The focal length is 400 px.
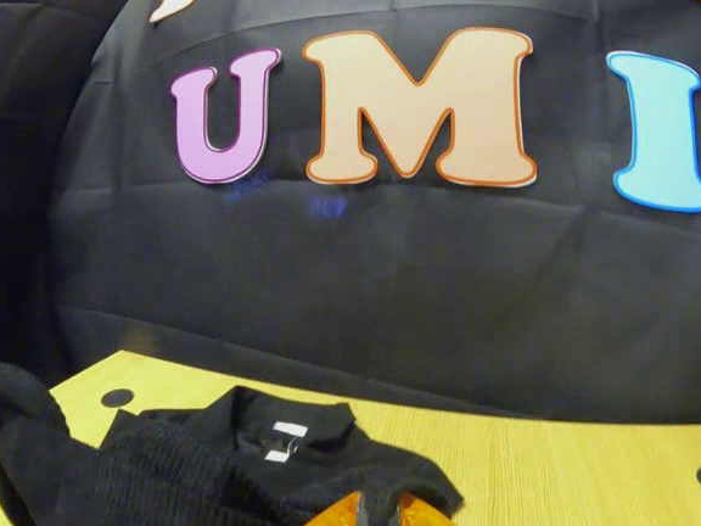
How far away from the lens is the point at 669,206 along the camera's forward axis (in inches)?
17.42

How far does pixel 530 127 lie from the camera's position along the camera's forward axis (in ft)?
1.707

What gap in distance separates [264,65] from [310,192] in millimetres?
312

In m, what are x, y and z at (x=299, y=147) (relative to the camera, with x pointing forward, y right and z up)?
(0.658, -0.085, 0.226)

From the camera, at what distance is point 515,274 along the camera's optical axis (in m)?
0.551

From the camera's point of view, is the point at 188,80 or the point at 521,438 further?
the point at 188,80

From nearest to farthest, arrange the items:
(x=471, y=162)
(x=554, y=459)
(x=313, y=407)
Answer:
(x=554, y=459), (x=313, y=407), (x=471, y=162)

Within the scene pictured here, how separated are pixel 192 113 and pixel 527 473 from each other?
34.61 inches

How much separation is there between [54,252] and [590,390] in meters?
1.302

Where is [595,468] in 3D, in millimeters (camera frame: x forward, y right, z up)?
(327, 275, -240)

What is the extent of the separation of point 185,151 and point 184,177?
0.203 feet

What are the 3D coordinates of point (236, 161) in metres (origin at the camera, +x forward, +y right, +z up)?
(0.705, -0.206, 0.221)

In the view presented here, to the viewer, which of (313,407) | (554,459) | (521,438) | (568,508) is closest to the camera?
(568,508)

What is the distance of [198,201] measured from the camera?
0.746 m

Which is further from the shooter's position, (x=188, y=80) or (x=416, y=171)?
(x=188, y=80)

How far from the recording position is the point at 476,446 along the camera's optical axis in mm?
406

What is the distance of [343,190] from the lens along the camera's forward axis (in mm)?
640

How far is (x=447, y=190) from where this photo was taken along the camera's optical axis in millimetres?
579

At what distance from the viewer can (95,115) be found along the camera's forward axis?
2.679 feet

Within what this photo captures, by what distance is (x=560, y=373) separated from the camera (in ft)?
1.735

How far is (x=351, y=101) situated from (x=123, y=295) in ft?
2.291

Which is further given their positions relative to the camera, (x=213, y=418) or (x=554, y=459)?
(x=213, y=418)

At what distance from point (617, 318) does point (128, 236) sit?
0.967m
